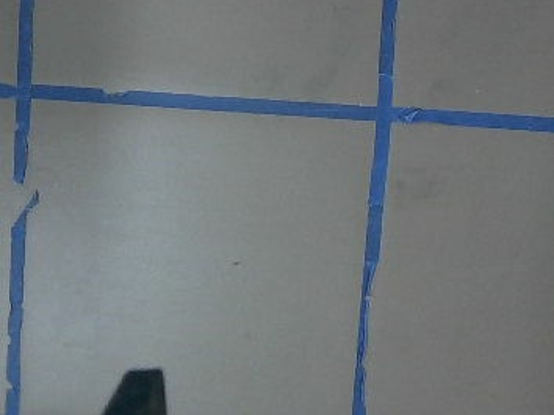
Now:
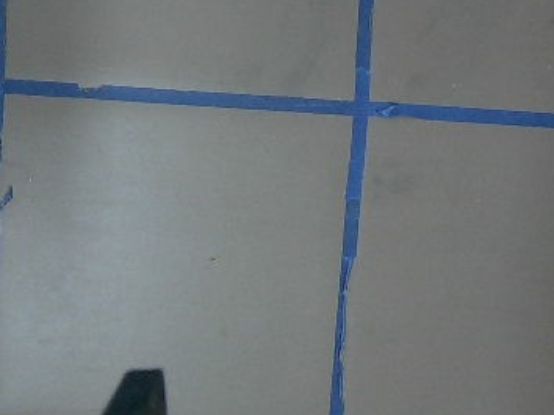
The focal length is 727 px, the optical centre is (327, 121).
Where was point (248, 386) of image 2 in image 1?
[270, 390]
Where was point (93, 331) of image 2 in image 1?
[117, 334]
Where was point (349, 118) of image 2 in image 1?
[372, 123]
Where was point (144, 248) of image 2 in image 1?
[168, 252]
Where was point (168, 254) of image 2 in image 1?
[191, 258]
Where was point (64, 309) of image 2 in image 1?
[89, 312]
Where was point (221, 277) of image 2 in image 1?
[244, 282]
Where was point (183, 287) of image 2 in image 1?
[207, 291]
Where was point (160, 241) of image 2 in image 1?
[183, 246]
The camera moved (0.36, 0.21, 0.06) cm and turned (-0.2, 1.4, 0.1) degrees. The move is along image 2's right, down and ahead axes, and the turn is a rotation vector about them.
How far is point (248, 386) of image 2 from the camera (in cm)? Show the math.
In image 1: (270, 390)
Lens distortion: small
Without the rotation = (270, 390) rotated by (0.2, -1.4, -0.1) degrees = (253, 388)
Shift in x = 253 − 248 = 5 px, too small to triangulate
Depth by eye ≈ 50.6 cm
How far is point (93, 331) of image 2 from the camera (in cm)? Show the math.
In image 1: (117, 334)
Lens distortion: small
Without the rotation = (117, 334) rotated by (0.2, -1.4, -0.1) degrees = (98, 333)
Shift in x = 98 − 93 = 5 px, too small to triangulate
Depth by eye ≈ 50.3 cm
